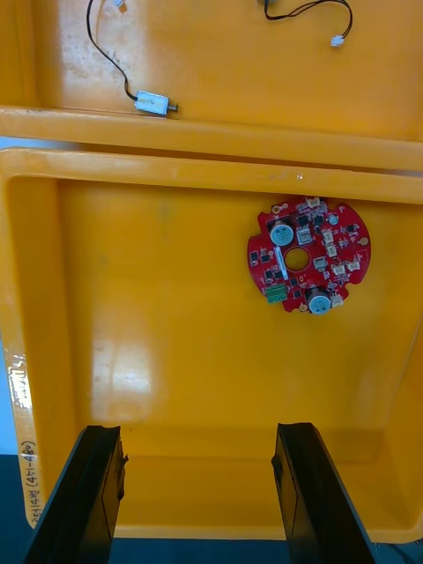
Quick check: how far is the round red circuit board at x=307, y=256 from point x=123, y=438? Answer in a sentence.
The segment joining the round red circuit board at x=307, y=256 and point x=123, y=438 has a length of 242 mm.
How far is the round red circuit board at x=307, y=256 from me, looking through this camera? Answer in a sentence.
The round red circuit board at x=307, y=256 sits 269 mm from the camera.
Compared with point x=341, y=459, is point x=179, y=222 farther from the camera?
No
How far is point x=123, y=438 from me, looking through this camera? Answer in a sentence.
The camera is separated from point x=123, y=438 by 332 mm.
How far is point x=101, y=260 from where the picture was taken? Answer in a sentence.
From where the picture was taken, point x=101, y=260 is about 270 mm away.
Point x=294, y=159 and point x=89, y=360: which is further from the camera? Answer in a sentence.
Out of point x=294, y=159 and point x=89, y=360, the one further from the camera is point x=89, y=360.
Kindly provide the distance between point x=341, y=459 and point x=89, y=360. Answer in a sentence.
A string stretched from point x=341, y=459 to point x=89, y=360 would measure 270 mm.
